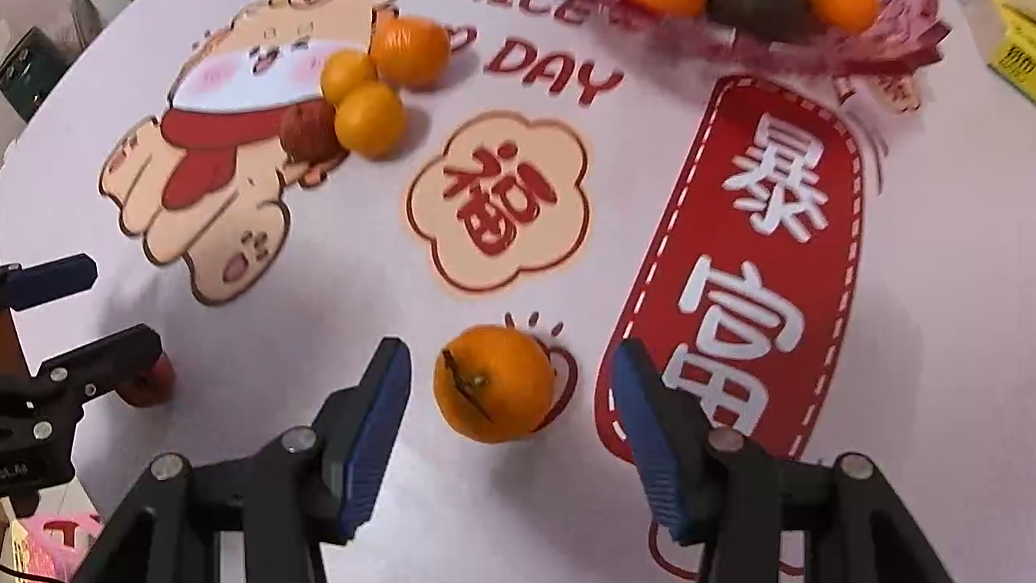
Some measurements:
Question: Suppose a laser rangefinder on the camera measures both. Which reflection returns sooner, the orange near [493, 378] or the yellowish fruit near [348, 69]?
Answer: The orange

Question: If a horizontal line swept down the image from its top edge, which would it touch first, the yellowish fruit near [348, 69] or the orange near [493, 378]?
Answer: The yellowish fruit

